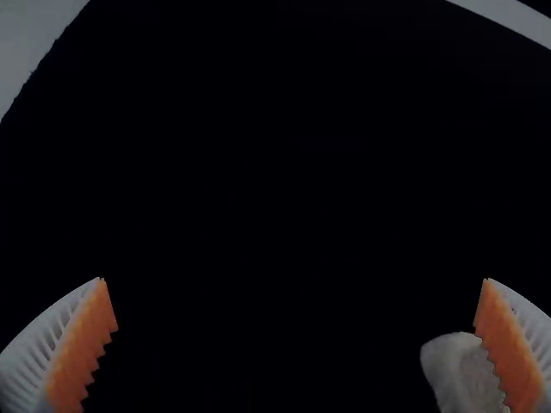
In terms of distance to the camera, which is greater: the surface at column 40, row 379 or the surface at column 40, row 47?
=> The surface at column 40, row 47.
In this picture, how far from the camera is the surface at column 523, row 348, in inches? No need to be exact.
=> 3 in.
Tell me which of the surface at column 507, row 311 and the surface at column 535, row 31 is more distant from the lens.
=> The surface at column 535, row 31.
In this picture, how far from the camera is the surface at column 495, row 16, in inches? No need to be exact.
=> 26 in.
how far the surface at column 40, row 47 from the surface at column 507, row 311
Measure in inches. No need to be exact.
=> 15 in.
